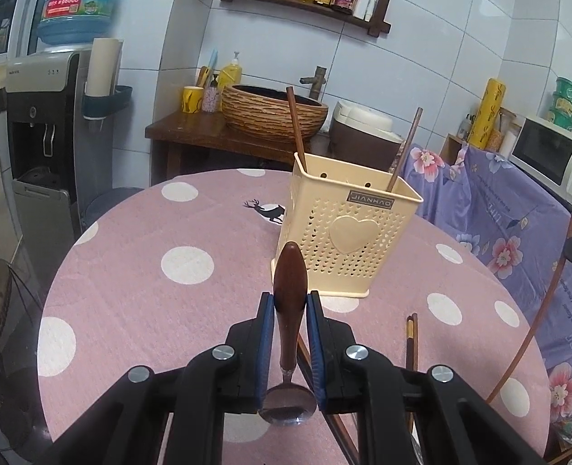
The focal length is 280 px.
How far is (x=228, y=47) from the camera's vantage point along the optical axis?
1.006 m

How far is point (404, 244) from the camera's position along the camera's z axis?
510 millimetres

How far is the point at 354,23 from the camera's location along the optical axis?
3.051 feet

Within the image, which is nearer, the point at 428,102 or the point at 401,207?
the point at 401,207

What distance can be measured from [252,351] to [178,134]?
0.843m

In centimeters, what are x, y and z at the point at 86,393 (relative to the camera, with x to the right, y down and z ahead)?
(-17.3, 14.0, 16.3)

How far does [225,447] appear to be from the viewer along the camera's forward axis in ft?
0.552

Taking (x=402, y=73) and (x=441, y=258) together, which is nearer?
(x=441, y=258)

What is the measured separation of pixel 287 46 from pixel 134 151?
2.525 ft

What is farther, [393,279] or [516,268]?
[516,268]

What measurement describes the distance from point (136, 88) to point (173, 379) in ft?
3.191

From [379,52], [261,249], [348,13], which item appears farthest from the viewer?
[379,52]

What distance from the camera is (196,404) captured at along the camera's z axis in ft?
0.182

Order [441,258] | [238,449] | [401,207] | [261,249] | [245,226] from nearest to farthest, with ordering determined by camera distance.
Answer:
[238,449], [401,207], [261,249], [245,226], [441,258]

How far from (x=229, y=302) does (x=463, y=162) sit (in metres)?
1.207

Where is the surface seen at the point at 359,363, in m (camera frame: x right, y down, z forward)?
(0.020, 0.036, 0.069)

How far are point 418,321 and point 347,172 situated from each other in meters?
0.223

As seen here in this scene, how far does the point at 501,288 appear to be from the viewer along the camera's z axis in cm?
45.6

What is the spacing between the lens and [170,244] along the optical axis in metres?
0.357

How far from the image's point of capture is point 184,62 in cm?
89.3

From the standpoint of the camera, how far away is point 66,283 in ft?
0.812

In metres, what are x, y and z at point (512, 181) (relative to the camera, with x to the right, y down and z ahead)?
(0.847, -0.186, 0.771)

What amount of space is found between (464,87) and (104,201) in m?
1.680
